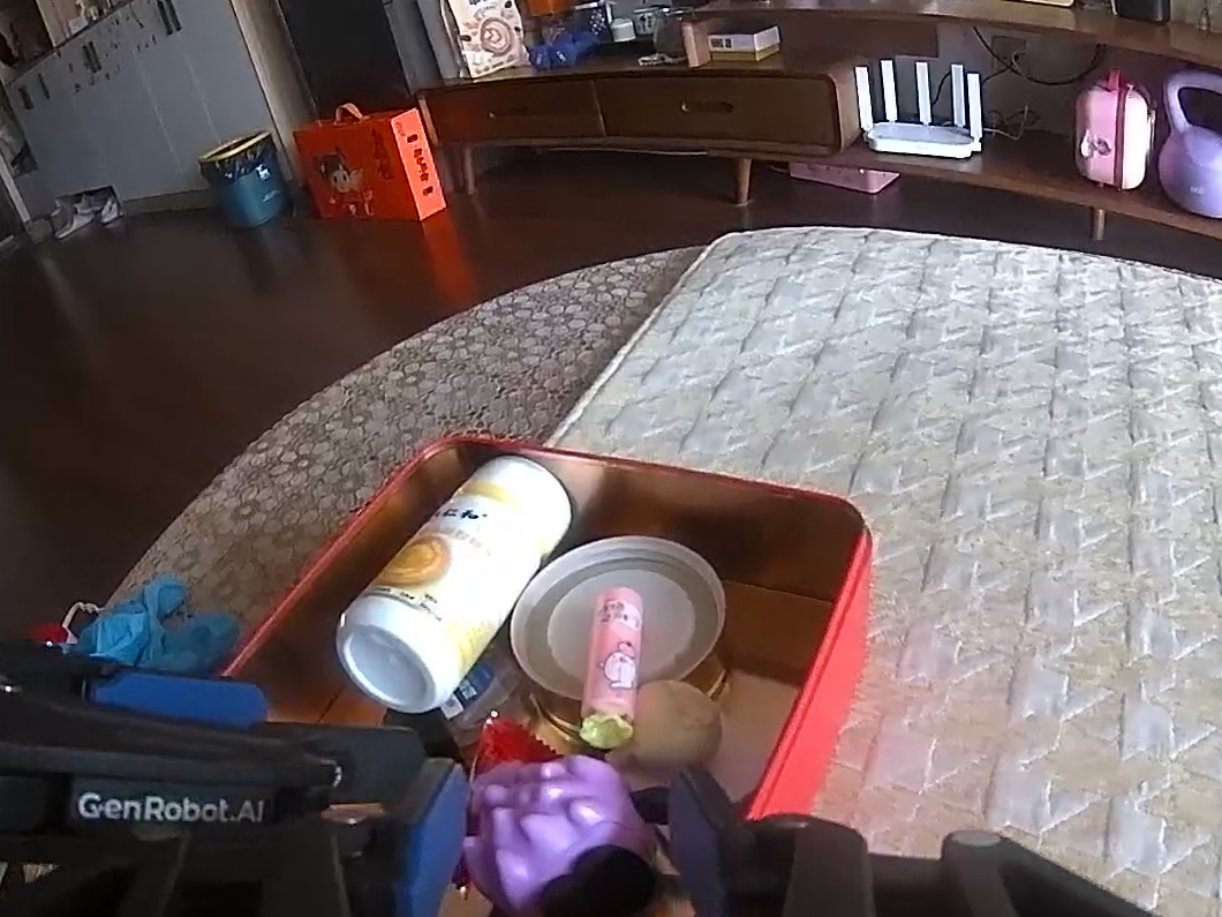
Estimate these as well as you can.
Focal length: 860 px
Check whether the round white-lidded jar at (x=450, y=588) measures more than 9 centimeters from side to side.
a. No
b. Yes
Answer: a
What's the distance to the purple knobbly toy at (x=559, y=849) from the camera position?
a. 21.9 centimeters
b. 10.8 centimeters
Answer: a
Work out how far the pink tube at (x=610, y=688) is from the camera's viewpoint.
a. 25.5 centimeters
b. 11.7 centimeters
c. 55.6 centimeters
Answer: a
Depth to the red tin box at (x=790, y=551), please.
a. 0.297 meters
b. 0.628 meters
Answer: a
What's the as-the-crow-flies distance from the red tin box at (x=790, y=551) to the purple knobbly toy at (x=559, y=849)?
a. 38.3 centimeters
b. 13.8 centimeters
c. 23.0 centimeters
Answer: b
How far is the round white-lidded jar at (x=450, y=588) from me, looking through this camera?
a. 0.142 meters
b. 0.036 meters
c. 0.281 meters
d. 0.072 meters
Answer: c
